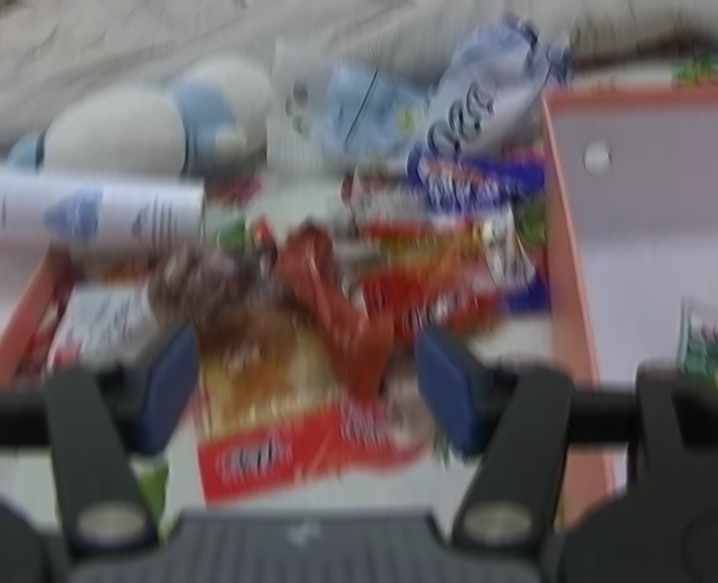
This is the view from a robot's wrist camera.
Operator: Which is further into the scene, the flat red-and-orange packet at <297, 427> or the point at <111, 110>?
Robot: point at <111, 110>
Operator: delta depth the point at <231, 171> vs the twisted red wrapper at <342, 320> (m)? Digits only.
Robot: 0.226
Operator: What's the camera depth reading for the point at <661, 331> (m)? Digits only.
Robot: 0.378
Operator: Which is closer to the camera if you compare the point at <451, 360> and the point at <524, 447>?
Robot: point at <524, 447>
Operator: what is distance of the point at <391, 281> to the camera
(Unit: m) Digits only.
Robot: 0.404
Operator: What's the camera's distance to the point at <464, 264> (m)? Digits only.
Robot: 0.414
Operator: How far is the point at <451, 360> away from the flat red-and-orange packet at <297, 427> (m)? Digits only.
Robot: 0.266
